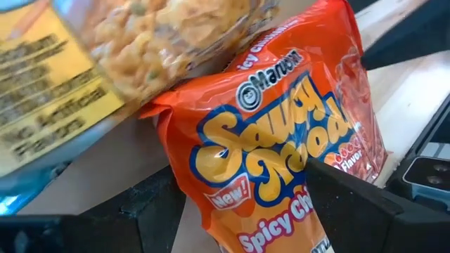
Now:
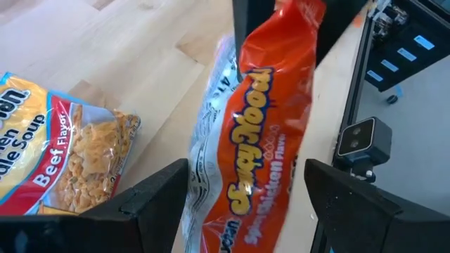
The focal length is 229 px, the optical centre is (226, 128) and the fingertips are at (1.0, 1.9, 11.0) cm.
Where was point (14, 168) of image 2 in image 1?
out of view
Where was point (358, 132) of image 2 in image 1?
[443, 170]
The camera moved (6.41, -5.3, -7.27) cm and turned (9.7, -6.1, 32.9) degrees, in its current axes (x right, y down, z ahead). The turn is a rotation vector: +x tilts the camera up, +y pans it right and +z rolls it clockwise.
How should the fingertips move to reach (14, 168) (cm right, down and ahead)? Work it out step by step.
Same point in image 1: out of view, so can't triangulate
Depth by eye ≈ 14.9 cm
Right of the camera ≈ -14.0 cm
Down from the camera ≈ 2.6 cm
From the fingertips = (right, down, depth) − fingertips = (-14.0, 2.6, 14.9) − (1.0, 1.9, 11.0) = (-15.0, 0.7, 3.9) cm
Would closing now pinch that exact spot? no
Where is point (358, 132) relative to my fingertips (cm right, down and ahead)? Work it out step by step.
Same point in image 1: (443, 170)
Lens distortion: small
Corrected for the turn = (443, 170) rotated by (-9.7, 6.1, -32.9) degrees = (491, 67)
Disparity in x = 491 − 358 = 133 px
Pixels from centre = 491 − 226 = 265 px
Depth = (focal length × move right − pixels from centre × move ahead) / disparity = (229 × 6.41 − 265 × (-7.27)) / 133 = (1467.89 − (-1926.55)) / 133 = 3394.44 / 133 = 25.5 cm
Right of the camera ≈ 14.8 cm
Down from the camera ≈ 0.4 cm
From the fingertips = (right, down, depth) − fingertips = (14.8, 0.4, 25.5) − (1.0, 1.9, 11.0) = (13.8, -1.5, 14.5) cm
Would closing now pinch that exact spot? no
